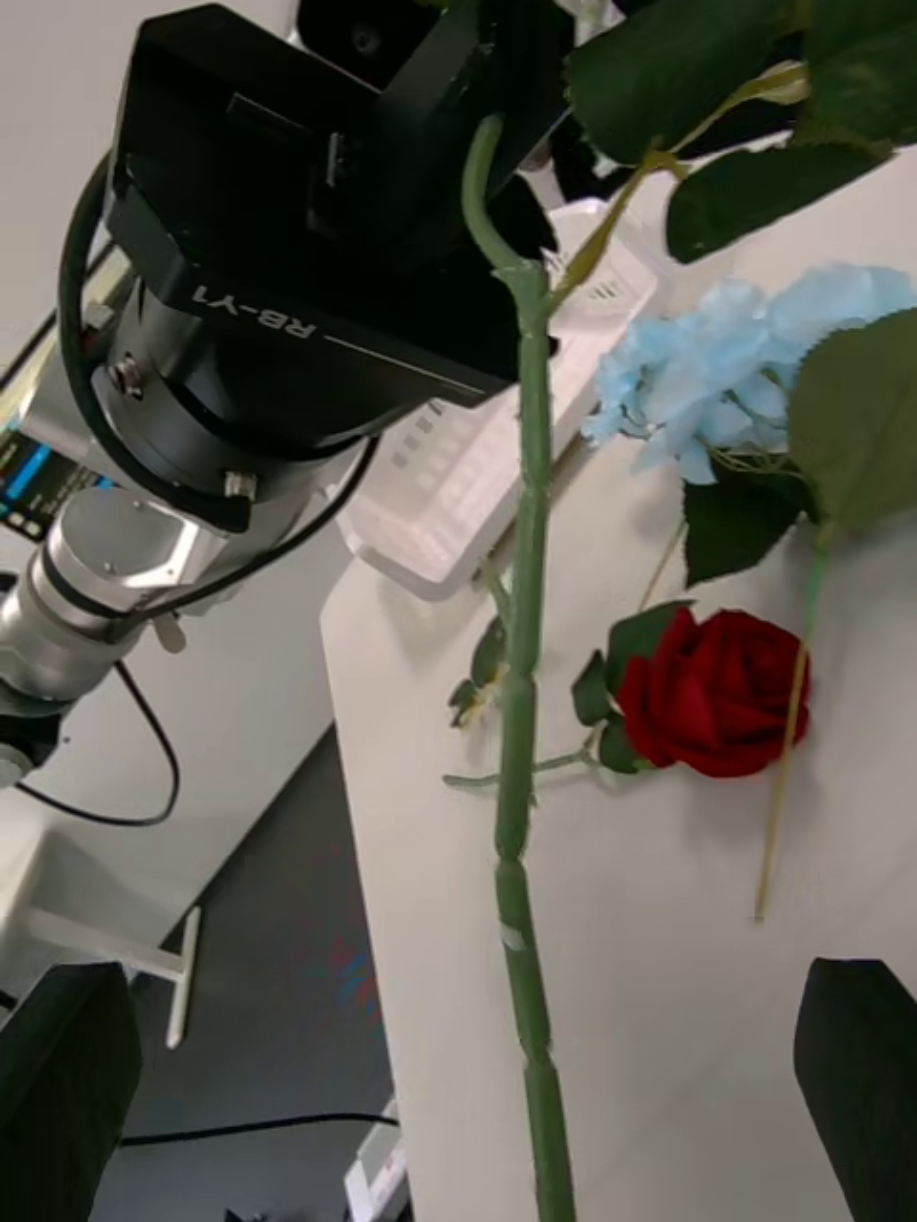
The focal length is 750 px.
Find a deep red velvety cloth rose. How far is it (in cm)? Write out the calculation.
Pixel: (725, 694)
Opposite edges: (625, 676), (788, 705)
Apparent span = √((788 - 625)² + (705 - 676)²) = 166 px
Physical span ≈ 7.1 cm
Depth = focal length · physical span / apparent span = 750 · 7.1 / 166 = 32.1 cm
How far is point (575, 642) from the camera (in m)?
0.53
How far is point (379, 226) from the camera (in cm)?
17.6
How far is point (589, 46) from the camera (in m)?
0.12
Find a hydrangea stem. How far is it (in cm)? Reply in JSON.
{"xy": [526, 281], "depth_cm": 14.2}
